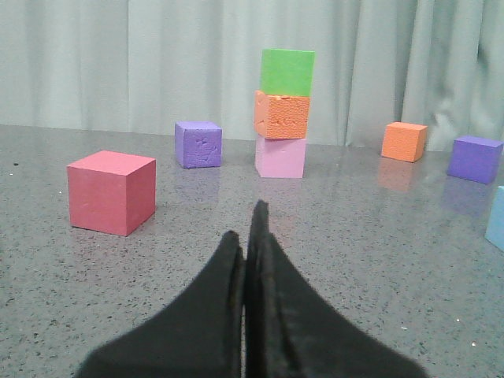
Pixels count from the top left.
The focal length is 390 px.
From the green cube near [286, 68], the spot where the pink cube near [111, 184] is lies, in the camera's frame, 0.172 meters to the left, 0.149 meters down and 0.165 meters back.
With respect to the orange cube near [405, 138], the pink cube near [111, 184] is positioned to the left in the frame.
In this shot, the vertical image direction of the orange cube near [405, 138] with respect to the green cube near [286, 68] is down.
In terms of distance from the viewer, the orange cube near [405, 138] is, compared with the pink cube near [111, 184], farther.
